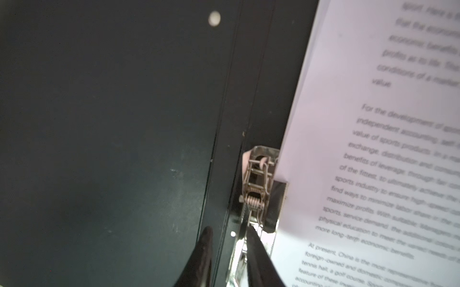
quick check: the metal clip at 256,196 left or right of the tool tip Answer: Right.
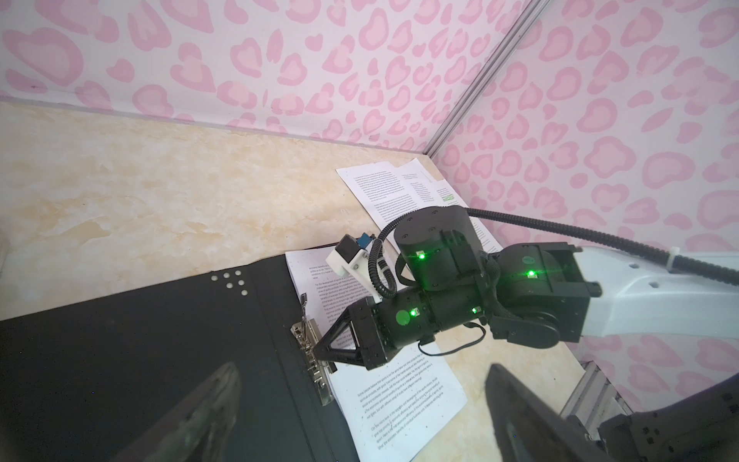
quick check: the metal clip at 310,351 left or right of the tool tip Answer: Left.
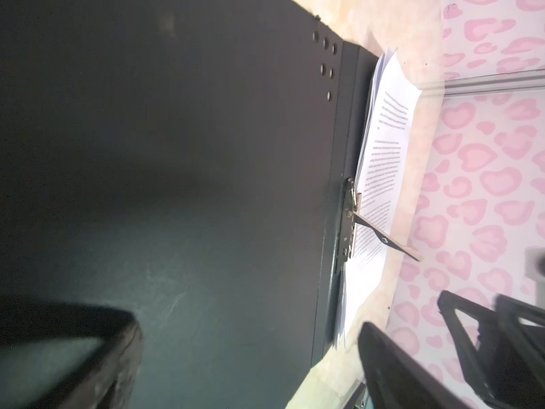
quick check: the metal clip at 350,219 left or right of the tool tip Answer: Right.
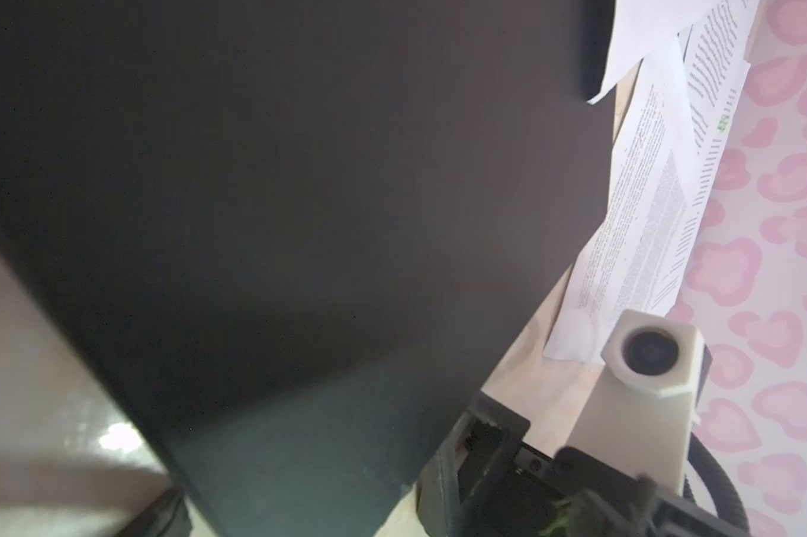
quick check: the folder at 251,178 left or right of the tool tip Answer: Left.
